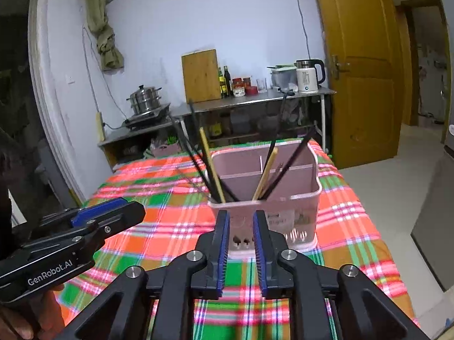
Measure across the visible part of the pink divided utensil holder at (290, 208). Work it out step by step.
Physical span ≈ 13.6 cm
Edges: (210, 206), (320, 193)
Apparent span = √((320 - 210)² + (206 - 193)²) = 111 px
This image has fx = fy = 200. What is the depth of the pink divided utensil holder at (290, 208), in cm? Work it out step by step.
Distance from the camera = focal length · physical span / apparent span = 200 · 13.6 / 111 = 24.5 cm
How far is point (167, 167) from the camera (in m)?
0.639
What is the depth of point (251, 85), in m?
1.589
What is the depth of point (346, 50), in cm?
114.8
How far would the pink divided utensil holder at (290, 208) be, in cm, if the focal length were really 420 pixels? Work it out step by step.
Distance from the camera = focal length · physical span / apparent span = 420 · 13.6 / 111 = 51.5 cm
